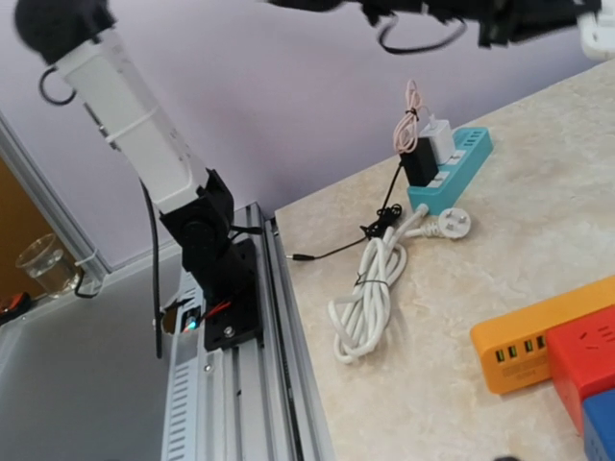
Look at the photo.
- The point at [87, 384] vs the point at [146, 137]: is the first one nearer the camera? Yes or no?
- No
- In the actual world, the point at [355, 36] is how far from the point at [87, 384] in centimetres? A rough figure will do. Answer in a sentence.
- The direct distance between the point at [355, 36] and the point at [87, 384] works out to 61 centimeters.
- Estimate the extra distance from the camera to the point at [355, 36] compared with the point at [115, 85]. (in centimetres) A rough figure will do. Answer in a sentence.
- The depth of the point at [355, 36] exceeds that of the point at [115, 85] by 25 centimeters.
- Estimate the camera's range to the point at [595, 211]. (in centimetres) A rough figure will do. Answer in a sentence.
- The camera is separated from the point at [595, 211] by 46 centimeters.
